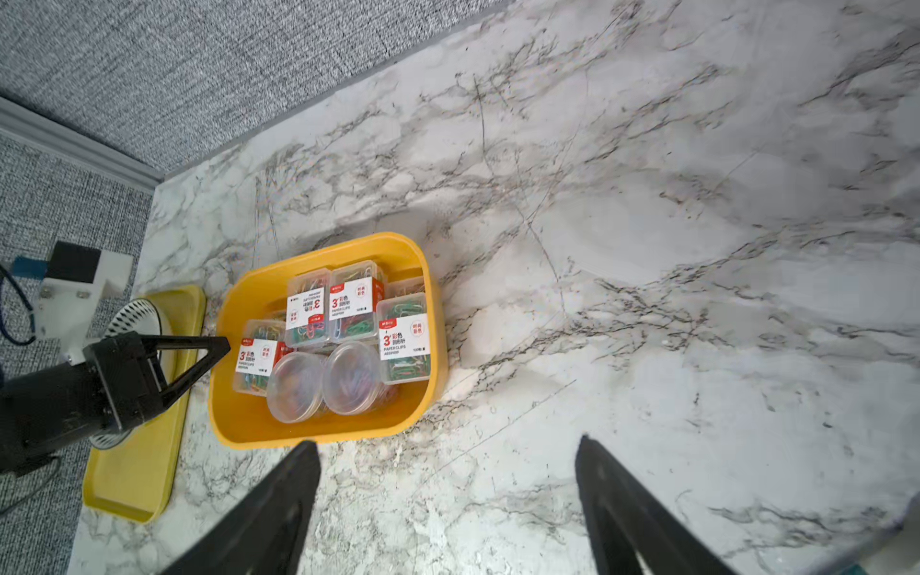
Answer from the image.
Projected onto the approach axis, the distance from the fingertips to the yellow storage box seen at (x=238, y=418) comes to 16.3 centimetres.
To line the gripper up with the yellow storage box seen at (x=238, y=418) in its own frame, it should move 20.9 centimetres to the left and 16.9 centimetres down.
